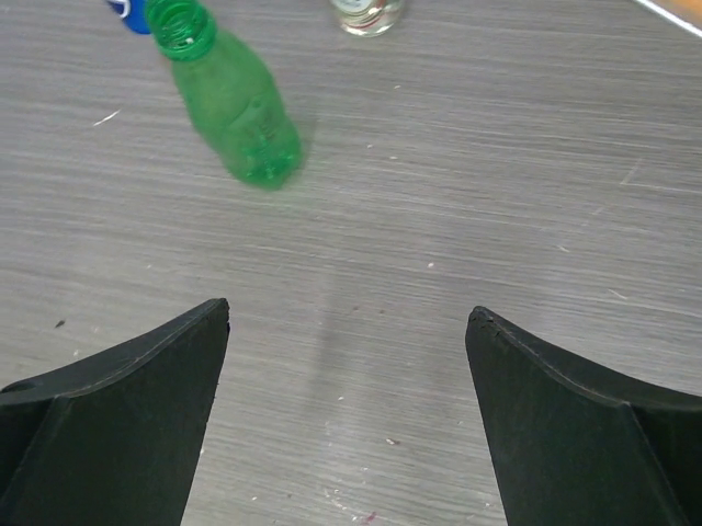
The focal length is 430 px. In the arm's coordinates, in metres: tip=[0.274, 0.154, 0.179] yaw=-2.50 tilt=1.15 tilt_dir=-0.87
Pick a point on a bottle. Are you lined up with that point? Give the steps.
Bottle: pixel (225, 84)
Going straight down, the gripper lands at: (379, 349)
Offset right in the picture ≈ -0.072 m
Offset up in the picture ≈ 0.131 m
Picture right, in the arm's axes = (cos(yaw), sin(yaw)) = (cos(-2.50), sin(-2.50)) = (-0.801, -0.598)
Picture up, in the arm's axes = (-sin(yaw), cos(yaw)) = (0.598, -0.801)
Move = offset right × picture right + offset up × picture up = -0.072 × (-0.801, -0.598) + 0.131 × (0.598, -0.801) = (0.136, -0.062) m
Goal = tip + move = (0.274, 0.154) + (0.136, -0.062) = (0.410, 0.092) m
Distance to move = √(0.136² + (-0.062)²) = 0.149 m
Lined up (within 0.02 m)? 0.149 ≥ 0.02, so no
